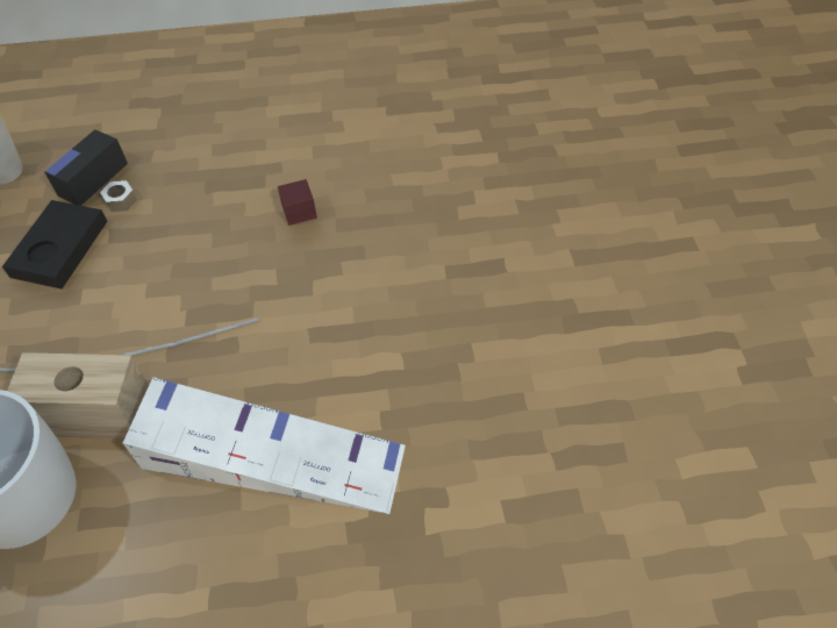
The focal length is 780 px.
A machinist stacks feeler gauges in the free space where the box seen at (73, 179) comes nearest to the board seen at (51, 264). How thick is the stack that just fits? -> 1.0 centimetres.
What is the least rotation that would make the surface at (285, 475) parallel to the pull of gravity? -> 77°.
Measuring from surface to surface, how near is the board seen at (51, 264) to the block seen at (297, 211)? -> 16.0 centimetres.
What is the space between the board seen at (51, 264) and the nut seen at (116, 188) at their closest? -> 1.1 centimetres.
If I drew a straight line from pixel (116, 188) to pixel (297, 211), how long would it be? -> 17.8 centimetres.
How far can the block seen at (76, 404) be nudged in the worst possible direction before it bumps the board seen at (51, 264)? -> 10.1 centimetres.
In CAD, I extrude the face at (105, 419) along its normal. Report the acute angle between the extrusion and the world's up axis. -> 90°.
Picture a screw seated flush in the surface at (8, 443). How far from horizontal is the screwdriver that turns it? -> 8°.
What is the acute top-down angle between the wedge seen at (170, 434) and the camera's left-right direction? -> 11°.
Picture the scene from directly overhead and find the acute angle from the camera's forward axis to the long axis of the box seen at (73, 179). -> 32°.
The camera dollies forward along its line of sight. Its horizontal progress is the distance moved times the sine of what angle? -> 36°.
